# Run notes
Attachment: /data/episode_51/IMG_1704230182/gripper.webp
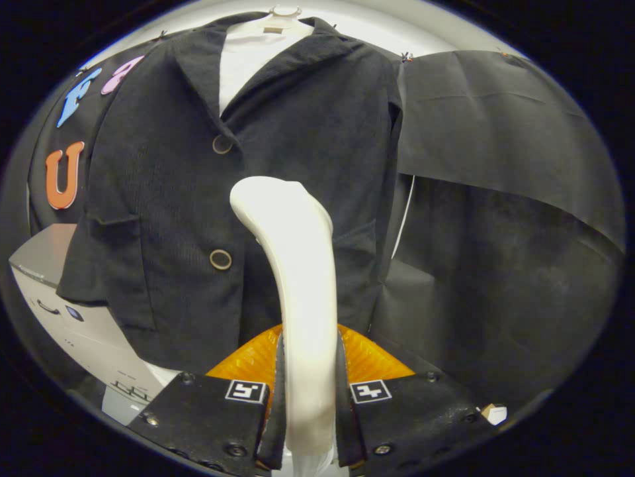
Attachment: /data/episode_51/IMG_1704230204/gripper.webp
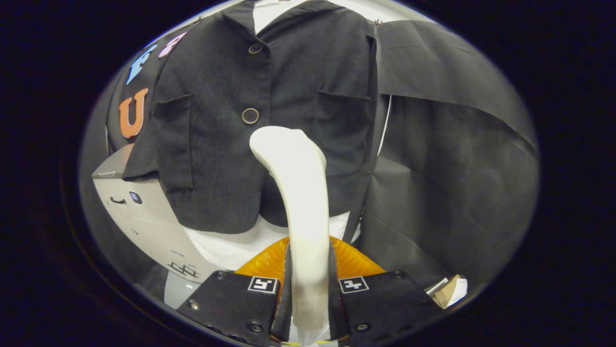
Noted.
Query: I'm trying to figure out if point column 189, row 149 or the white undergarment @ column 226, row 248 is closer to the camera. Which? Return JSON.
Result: {"estimate": "point column 189, row 149"}
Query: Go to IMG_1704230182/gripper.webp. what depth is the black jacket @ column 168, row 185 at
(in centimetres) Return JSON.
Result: {"estimate_cm": 16.0}
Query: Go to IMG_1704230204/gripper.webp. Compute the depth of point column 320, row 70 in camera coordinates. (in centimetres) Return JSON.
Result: {"estimate_cm": 17.7}
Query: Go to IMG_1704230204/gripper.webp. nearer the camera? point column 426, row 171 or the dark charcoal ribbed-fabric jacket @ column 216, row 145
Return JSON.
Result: {"estimate": "dark charcoal ribbed-fabric jacket @ column 216, row 145"}
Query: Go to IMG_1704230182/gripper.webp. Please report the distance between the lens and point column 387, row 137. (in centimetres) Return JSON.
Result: {"estimate_cm": 24.2}
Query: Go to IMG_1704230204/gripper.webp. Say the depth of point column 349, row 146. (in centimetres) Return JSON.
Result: {"estimate_cm": 24.6}
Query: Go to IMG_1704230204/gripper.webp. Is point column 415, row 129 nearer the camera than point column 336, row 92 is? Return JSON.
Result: {"estimate": false}
